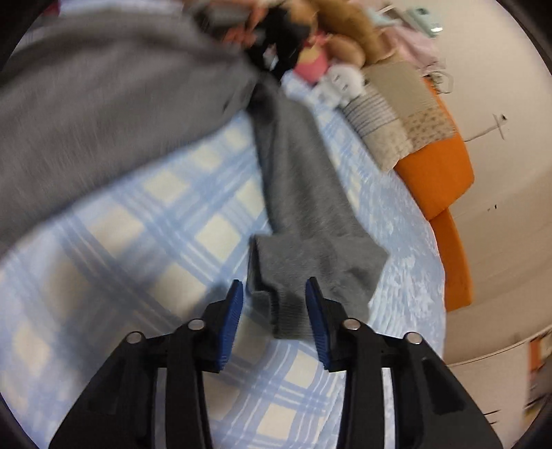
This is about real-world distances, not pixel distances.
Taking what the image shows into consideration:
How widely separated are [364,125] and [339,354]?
2.261ft

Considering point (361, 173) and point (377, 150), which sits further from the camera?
point (377, 150)

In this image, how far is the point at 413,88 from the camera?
458 millimetres

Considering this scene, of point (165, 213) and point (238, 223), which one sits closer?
point (165, 213)

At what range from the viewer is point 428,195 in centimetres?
72.3

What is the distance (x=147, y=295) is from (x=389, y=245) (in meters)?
0.429

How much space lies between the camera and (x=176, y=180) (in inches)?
6.46

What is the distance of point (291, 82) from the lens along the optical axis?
45.8cm

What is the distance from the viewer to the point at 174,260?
0.471ft

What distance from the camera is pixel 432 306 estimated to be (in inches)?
17.49

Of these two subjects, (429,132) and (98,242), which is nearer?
(98,242)

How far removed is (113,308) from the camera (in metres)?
0.102

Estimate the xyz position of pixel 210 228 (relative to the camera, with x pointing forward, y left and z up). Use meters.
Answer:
(0.171, 0.055, 0.001)

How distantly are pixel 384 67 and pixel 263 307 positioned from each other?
2.484 ft

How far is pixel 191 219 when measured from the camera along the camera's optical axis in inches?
6.42

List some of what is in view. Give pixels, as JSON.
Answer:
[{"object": "ribbed cuff", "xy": [286, 317]}]

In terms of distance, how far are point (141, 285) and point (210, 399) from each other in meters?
0.098

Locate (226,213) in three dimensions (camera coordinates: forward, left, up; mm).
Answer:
(185, 44, 14)
